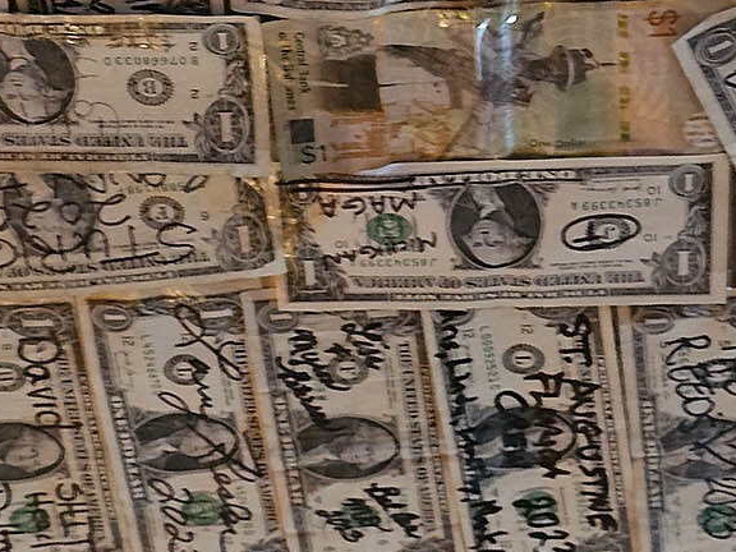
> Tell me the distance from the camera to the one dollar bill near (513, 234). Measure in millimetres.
511mm.
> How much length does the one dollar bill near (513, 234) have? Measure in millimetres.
154mm.
